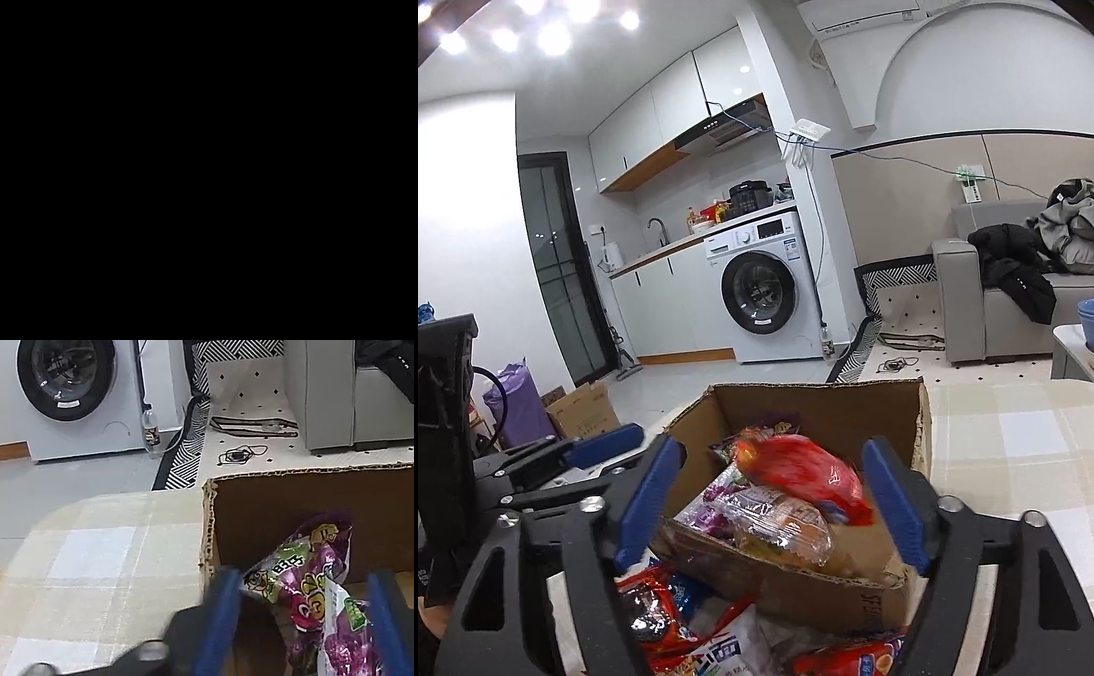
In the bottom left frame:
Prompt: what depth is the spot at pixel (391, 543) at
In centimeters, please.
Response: ~30 cm

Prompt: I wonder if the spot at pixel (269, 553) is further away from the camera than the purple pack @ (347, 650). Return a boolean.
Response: true

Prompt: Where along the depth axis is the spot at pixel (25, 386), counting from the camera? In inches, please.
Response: ~76 in

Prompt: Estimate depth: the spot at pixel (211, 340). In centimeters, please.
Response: ~238 cm

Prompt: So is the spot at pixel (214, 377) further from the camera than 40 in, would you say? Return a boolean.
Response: true

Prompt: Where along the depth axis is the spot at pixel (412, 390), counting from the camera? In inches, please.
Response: ~60 in

